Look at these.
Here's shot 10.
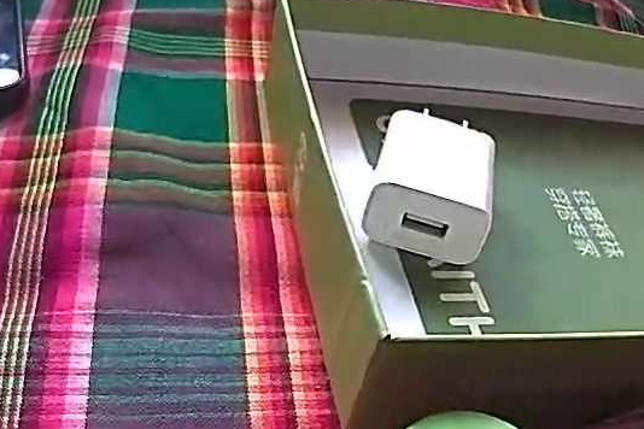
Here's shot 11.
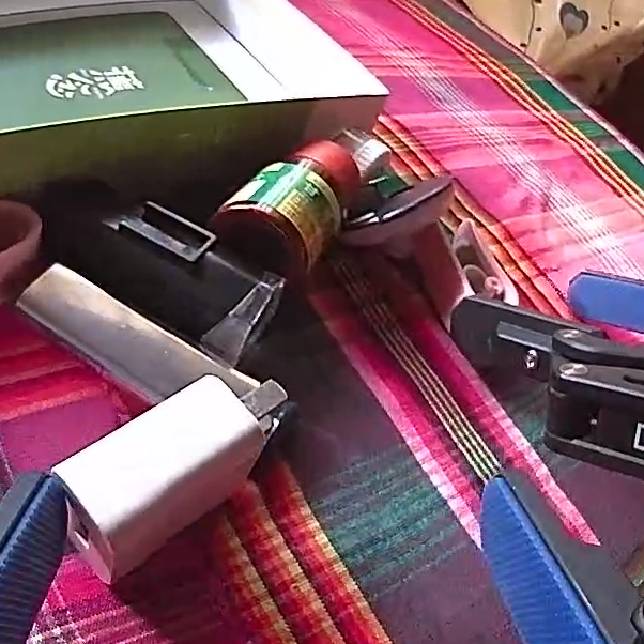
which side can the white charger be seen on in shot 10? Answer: right
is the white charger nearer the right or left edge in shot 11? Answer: left
